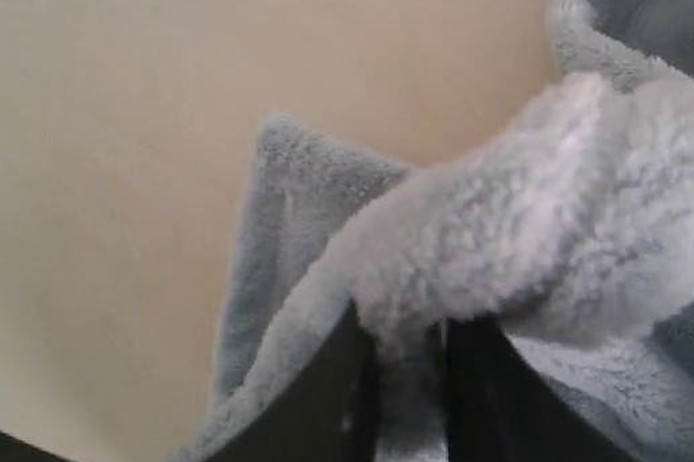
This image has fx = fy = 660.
my fingertips and the towel at (650,230), less than 6 cm apart? yep
